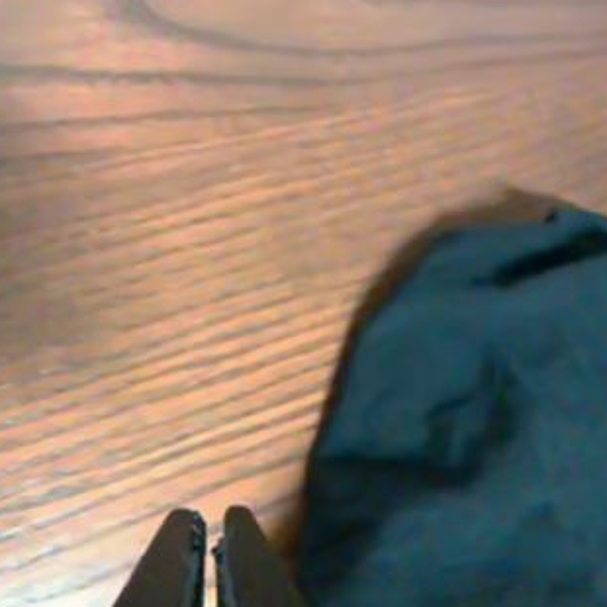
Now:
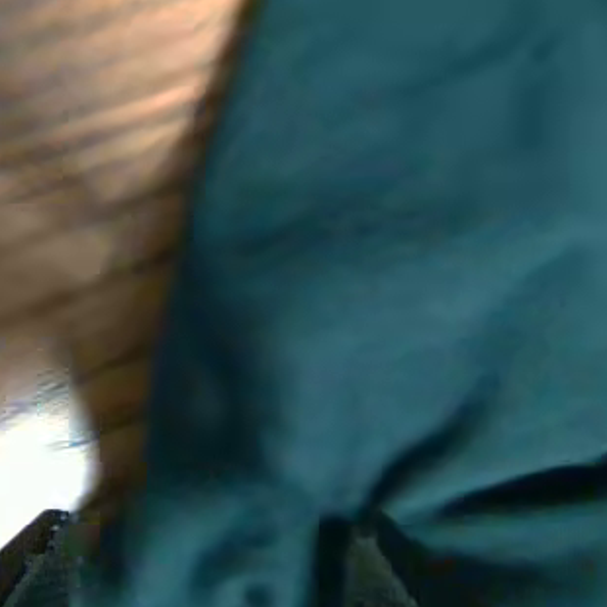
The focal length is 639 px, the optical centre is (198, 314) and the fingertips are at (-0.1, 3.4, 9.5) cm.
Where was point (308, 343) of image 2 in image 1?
[375, 541]
